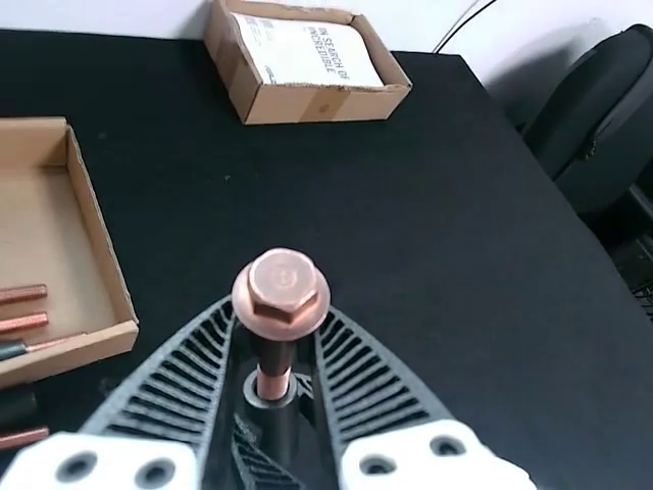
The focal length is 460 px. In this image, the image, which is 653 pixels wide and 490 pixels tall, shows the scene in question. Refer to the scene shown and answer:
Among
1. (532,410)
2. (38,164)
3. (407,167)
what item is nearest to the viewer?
(38,164)

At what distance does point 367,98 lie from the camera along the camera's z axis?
474 millimetres

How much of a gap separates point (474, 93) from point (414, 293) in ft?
1.228

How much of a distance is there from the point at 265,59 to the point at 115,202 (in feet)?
0.609

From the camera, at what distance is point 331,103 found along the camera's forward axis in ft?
1.488

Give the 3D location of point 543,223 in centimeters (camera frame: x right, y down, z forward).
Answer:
(26.1, -2.5, 56.0)

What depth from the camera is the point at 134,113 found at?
1.216 feet

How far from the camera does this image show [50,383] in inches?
10.08

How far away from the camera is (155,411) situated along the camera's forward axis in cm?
8.4

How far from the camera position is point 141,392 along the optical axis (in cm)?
8.7

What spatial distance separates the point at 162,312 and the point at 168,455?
9.72 inches

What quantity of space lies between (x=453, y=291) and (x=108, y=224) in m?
0.297

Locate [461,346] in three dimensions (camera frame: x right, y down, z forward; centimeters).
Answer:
(11.6, 8.9, 40.0)

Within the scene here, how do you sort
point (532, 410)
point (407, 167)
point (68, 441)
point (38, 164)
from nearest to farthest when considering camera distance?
point (68, 441)
point (38, 164)
point (532, 410)
point (407, 167)

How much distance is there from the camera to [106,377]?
27.0 centimetres

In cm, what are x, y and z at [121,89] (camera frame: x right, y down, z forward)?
(-16.8, -12.6, 37.7)

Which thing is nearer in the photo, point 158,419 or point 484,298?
point 158,419

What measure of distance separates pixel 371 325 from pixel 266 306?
0.922 ft

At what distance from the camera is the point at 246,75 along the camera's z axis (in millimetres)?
400

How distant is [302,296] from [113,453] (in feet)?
0.147

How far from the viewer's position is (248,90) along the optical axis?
40.3 cm

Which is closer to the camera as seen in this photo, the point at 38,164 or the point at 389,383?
the point at 389,383
